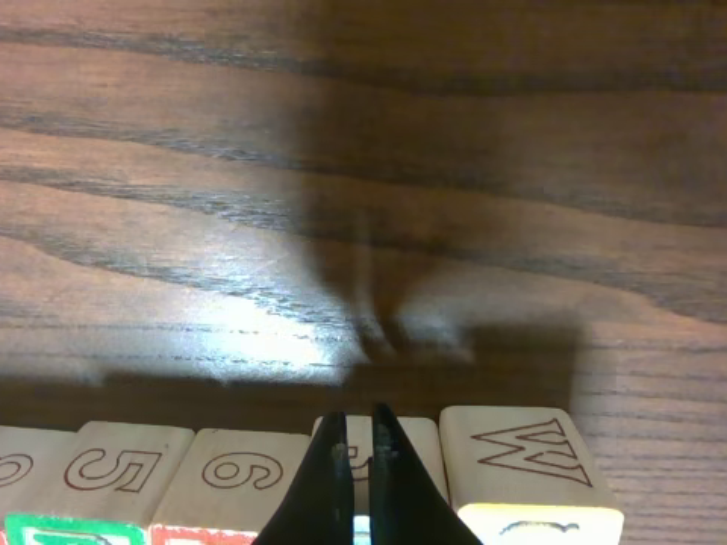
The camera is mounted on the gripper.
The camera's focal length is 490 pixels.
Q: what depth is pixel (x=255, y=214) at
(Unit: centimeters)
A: 10.4 cm.
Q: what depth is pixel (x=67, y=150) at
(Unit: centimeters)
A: 10.1 cm.
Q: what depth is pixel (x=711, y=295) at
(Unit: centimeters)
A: 10.6 cm.
